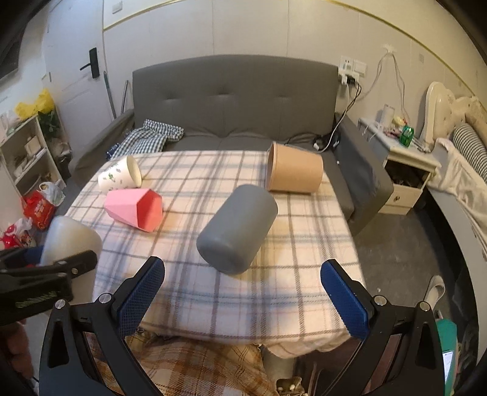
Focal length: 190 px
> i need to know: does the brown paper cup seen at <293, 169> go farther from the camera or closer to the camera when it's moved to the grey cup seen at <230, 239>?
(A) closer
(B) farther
A
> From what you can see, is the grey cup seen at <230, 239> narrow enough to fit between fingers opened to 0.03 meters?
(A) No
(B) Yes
A
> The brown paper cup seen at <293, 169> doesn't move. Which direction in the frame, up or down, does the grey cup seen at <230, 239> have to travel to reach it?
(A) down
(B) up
B
